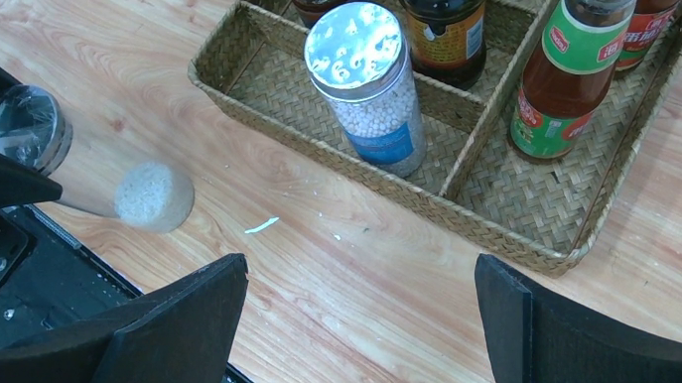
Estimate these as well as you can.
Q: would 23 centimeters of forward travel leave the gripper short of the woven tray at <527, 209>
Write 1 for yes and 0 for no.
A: 0
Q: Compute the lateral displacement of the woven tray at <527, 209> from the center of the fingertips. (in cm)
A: About 12.7 centimeters right.
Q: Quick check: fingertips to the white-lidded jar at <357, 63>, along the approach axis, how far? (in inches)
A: Looks like 5.0 inches.
